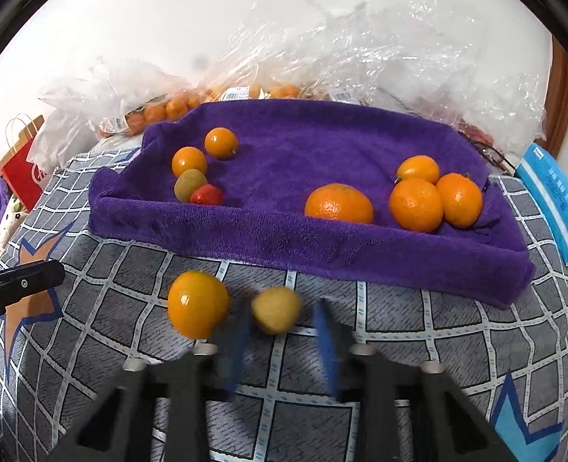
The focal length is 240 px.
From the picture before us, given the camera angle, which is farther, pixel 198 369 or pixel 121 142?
pixel 121 142

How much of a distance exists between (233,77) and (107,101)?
0.648ft

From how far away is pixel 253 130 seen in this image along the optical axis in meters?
0.263

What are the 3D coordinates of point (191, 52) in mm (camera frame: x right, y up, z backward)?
(-177, 350, -336)

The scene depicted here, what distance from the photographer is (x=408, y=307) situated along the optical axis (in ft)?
0.390

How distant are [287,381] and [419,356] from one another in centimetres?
7.1

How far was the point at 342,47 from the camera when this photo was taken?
24.8 cm

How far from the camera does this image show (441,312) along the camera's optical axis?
11.3 cm

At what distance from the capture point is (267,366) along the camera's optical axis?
10.2 cm

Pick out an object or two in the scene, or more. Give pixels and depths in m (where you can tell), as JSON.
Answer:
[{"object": "green-brown fruit", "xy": [189, 183], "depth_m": 0.167}, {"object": "purple towel", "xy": [317, 145], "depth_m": 0.236}, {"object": "small yellow fruit", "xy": [277, 309], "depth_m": 0.106}, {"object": "blue tissue pack", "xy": [555, 199]}]

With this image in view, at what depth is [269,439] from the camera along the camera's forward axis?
7.6 cm

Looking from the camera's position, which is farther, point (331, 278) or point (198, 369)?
point (331, 278)

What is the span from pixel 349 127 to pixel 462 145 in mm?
136

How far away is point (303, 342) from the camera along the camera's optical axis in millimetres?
111

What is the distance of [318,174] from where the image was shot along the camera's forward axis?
0.201m

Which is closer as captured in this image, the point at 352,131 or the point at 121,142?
the point at 352,131

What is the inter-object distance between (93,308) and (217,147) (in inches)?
6.91

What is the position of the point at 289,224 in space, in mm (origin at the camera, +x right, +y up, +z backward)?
(3, 3, -120)
